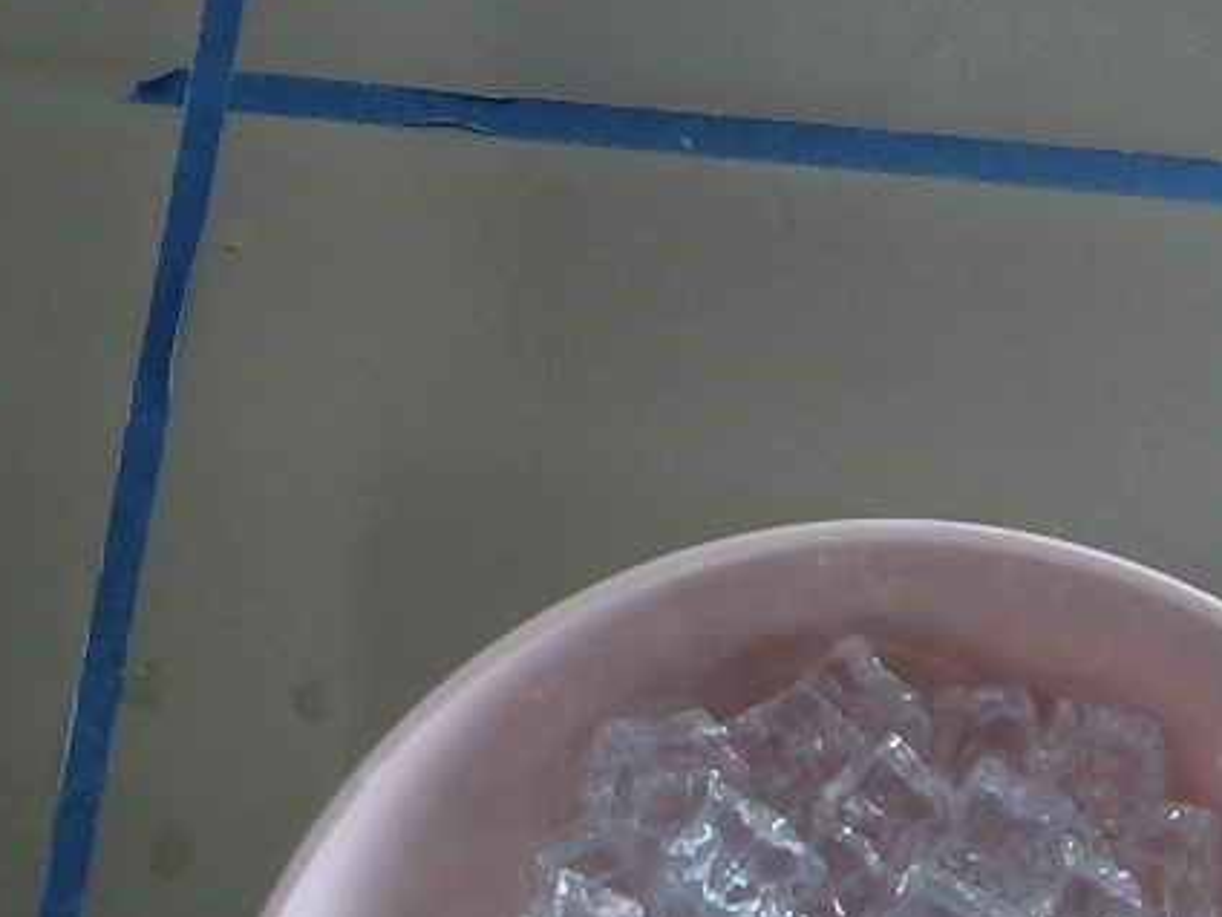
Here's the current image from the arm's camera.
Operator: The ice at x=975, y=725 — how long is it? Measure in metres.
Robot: 0.019 metres.
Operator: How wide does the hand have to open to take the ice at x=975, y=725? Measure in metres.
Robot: 0.014 metres.
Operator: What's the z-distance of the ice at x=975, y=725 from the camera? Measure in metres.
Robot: 0.250 metres.
